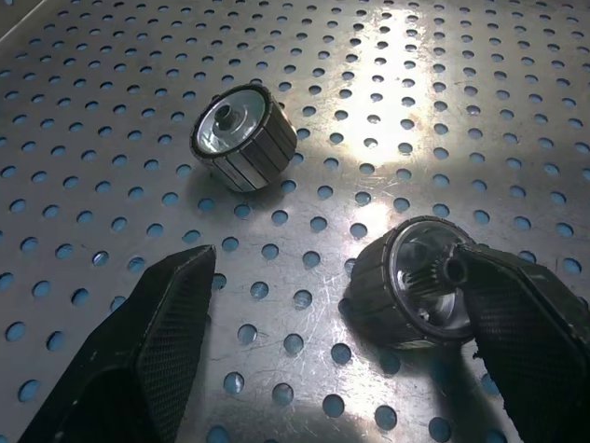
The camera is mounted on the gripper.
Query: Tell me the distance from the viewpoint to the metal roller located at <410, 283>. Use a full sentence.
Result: The camera sees the metal roller located at <410, 283> at a depth of 3.8 inches.
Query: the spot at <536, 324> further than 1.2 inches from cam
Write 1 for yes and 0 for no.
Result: 1
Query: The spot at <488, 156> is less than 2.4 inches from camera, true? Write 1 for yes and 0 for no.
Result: 0
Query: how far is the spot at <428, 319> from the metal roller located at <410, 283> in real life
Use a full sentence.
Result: The Euclidean distance from the metal roller located at <410, 283> to the spot at <428, 319> measures 0.4 inches.
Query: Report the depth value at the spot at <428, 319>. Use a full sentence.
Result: The camera sees the spot at <428, 319> at a depth of 3.7 inches.
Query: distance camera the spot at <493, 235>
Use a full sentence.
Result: From the viewpoint of this photo, the spot at <493, 235> is 5.1 inches away.
